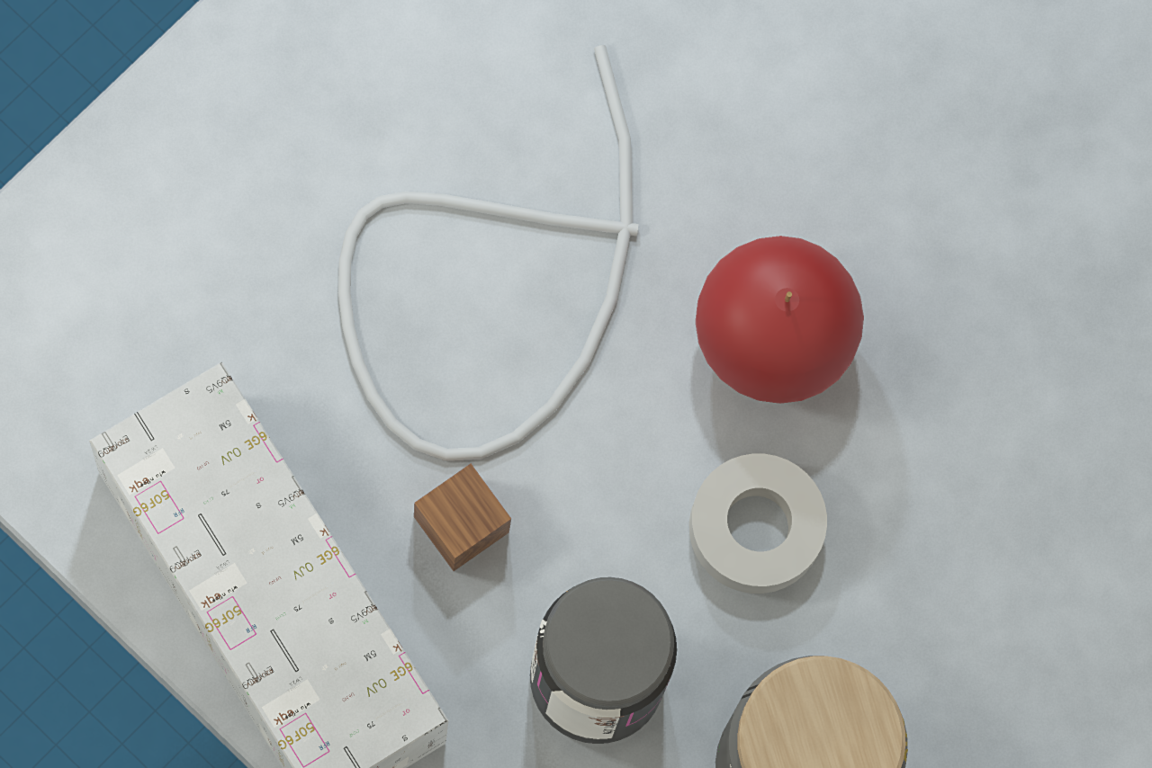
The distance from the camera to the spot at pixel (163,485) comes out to 1.91 m.
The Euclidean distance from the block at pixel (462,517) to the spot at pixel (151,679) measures 0.84 m.
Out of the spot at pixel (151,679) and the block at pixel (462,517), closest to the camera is the block at pixel (462,517).
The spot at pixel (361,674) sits 1.89 m from the camera.
